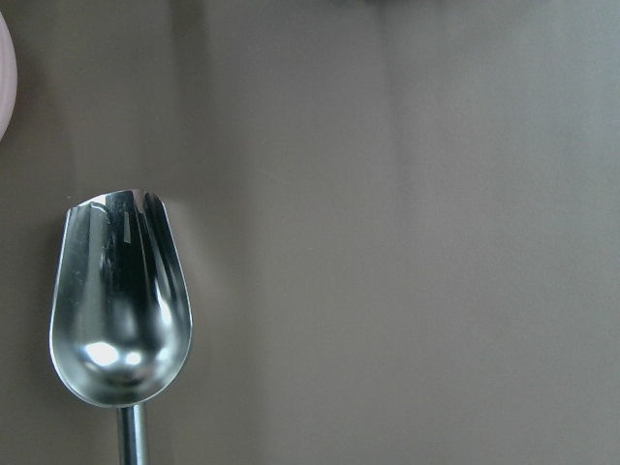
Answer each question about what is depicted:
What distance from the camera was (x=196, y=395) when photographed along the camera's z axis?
1.113ft

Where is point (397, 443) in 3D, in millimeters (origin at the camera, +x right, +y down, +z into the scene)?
(65, 161, 339)

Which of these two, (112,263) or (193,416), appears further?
(193,416)

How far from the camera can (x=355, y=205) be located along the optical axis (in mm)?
329

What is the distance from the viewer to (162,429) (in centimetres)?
34.1

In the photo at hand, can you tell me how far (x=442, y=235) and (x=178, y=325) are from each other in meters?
0.199

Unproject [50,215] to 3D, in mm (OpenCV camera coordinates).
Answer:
(-194, -12, 334)

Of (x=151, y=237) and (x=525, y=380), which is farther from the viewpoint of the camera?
(x=525, y=380)

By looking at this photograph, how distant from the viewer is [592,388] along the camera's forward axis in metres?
0.333

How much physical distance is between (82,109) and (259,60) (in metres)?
0.134

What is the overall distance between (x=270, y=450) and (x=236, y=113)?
25.4 centimetres

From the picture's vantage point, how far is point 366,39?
1.054ft

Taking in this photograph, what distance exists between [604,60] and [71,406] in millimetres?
470

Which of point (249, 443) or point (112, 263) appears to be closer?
point (112, 263)

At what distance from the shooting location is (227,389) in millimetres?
338

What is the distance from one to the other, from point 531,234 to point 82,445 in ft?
1.230

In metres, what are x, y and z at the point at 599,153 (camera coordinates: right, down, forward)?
(0.208, -0.056, 0.322)

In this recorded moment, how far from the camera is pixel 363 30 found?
0.321 m

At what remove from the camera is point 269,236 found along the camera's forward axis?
331mm

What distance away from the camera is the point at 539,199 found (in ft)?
1.068

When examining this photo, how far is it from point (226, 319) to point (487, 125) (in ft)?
0.782
